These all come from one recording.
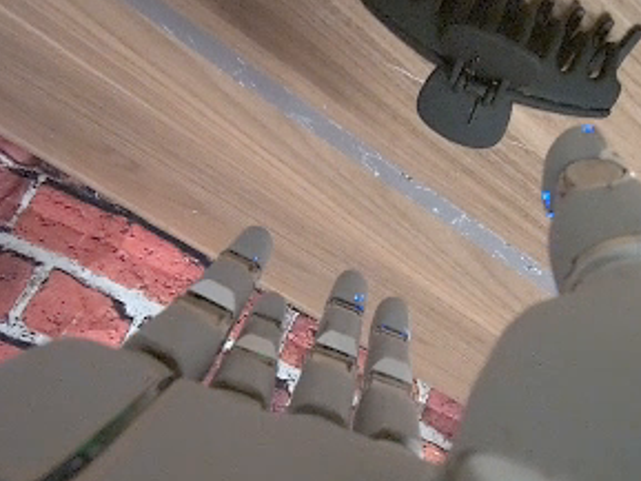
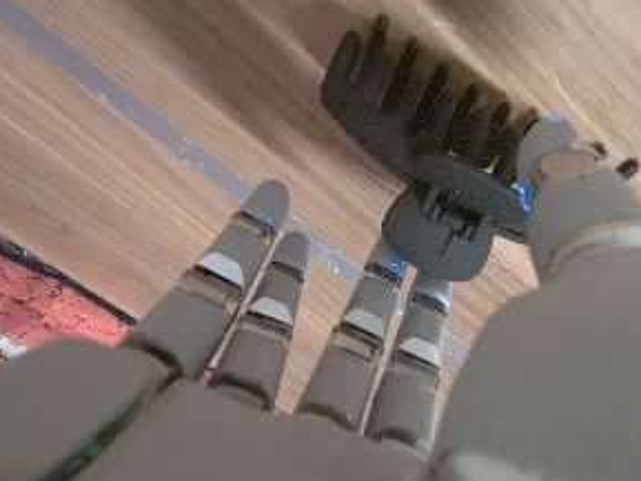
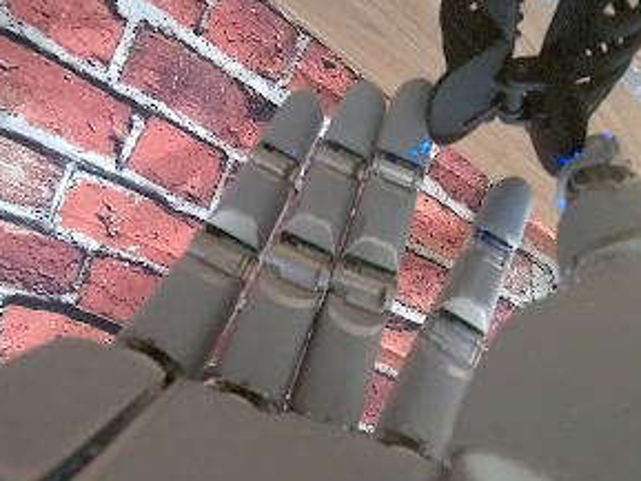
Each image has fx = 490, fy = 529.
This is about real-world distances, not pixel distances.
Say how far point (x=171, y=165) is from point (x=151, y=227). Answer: 6.3 cm
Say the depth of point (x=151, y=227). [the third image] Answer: 53.7 cm
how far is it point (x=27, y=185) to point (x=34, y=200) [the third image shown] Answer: 1.4 cm
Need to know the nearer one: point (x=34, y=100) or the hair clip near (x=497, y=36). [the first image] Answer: the hair clip near (x=497, y=36)
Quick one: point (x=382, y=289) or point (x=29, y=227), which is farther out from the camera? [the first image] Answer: point (x=29, y=227)
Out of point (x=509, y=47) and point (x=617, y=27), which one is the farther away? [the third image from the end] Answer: point (x=617, y=27)
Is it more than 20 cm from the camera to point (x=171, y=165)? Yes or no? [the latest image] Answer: yes
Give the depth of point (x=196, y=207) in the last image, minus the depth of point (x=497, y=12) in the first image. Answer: 35.5 cm
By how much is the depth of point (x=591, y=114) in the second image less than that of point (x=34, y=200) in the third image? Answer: 32.0 cm
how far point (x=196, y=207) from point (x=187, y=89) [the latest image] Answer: 10.8 cm
